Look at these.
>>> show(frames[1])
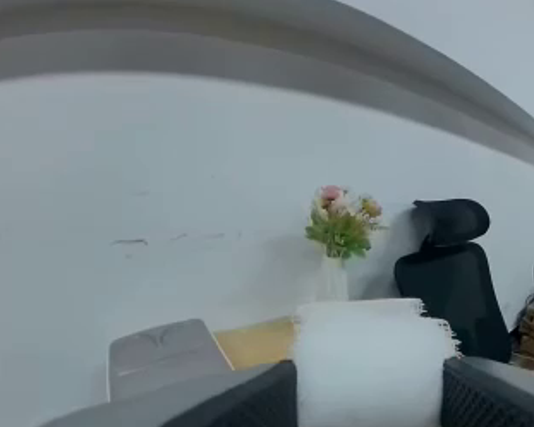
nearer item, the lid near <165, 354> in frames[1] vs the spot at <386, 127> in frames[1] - the lid near <165, 354> in frames[1]
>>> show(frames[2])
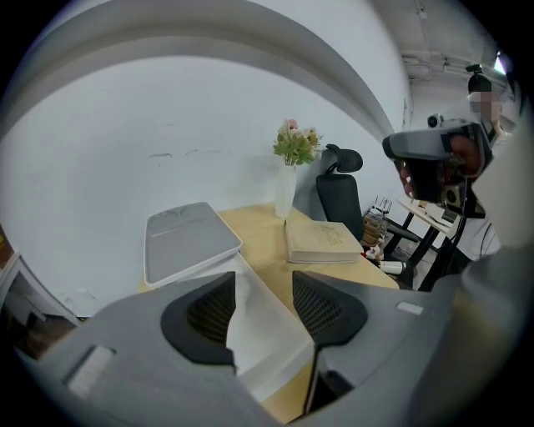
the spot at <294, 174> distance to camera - 45 cm
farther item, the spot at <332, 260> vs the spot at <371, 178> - the spot at <371, 178>
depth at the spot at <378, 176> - 155 cm
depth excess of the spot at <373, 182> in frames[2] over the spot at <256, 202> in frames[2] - 88 cm
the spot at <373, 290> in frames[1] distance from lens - 80 cm
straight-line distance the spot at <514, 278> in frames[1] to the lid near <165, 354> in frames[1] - 191 cm
